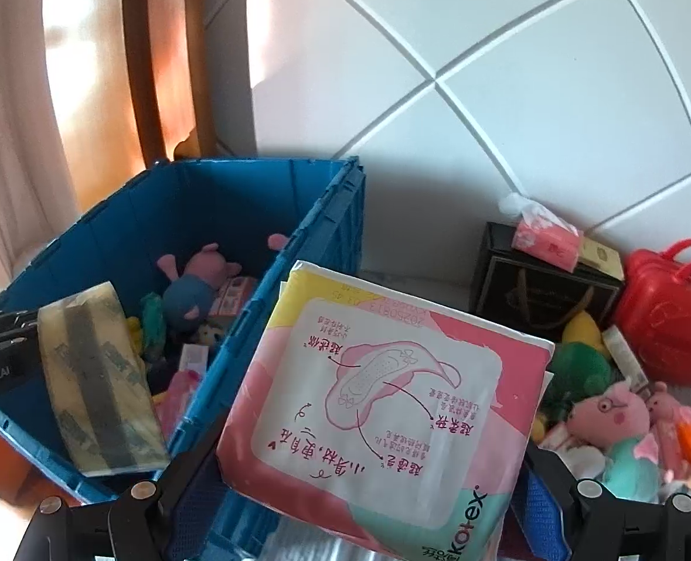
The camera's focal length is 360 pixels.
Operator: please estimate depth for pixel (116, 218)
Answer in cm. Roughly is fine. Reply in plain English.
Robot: The distance from the camera to pixel (116, 218) is 53 cm.
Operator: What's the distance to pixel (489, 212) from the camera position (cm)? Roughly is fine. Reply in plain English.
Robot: The distance from the camera to pixel (489, 212) comes out to 67 cm.
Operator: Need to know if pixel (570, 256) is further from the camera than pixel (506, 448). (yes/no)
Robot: yes
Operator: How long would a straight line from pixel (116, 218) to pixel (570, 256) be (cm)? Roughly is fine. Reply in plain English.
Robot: The 3D distance between pixel (116, 218) and pixel (570, 256) comes to 77 cm.
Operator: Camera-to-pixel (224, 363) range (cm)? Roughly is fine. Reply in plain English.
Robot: From the viewpoint of this photo, pixel (224, 363) is 24 cm away.
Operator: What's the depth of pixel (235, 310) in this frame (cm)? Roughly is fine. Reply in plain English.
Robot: The depth of pixel (235, 310) is 65 cm.
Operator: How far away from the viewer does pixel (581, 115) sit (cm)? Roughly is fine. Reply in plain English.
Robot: In this image, the depth of pixel (581, 115) is roughly 50 cm.
